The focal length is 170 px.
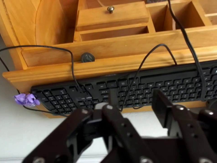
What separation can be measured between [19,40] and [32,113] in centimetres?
31.5

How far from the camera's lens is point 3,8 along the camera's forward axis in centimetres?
33.2

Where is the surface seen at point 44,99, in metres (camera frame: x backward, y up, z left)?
(-0.405, -0.044, 0.158)

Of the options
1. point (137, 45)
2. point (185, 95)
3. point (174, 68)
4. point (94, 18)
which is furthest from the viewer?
point (94, 18)

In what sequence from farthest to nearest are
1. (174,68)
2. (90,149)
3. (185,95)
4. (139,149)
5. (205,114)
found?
(90,149) > (185,95) > (174,68) > (205,114) > (139,149)

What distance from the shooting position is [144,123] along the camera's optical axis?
54.2 centimetres

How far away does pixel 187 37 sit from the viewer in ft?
1.07

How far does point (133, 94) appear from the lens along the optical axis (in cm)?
39.9

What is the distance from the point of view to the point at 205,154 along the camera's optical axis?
74 millimetres

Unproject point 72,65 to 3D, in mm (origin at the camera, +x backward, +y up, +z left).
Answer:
(-351, 34, 77)

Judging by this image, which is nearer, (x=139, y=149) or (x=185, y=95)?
(x=139, y=149)

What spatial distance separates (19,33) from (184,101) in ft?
1.41

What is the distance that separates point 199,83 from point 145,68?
12.3 centimetres

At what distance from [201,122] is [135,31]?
40.5 centimetres

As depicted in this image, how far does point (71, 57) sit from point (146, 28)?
0.24m

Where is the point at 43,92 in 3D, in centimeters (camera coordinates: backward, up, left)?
(-38.8, -2.5, 15.4)

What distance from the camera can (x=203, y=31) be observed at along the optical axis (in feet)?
1.13

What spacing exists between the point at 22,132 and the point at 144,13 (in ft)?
1.81

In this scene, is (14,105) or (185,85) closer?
(185,85)

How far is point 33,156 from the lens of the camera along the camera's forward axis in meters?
0.08

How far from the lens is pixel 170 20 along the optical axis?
503 millimetres

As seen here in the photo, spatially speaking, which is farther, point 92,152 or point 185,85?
point 92,152

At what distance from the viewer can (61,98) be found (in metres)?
0.40
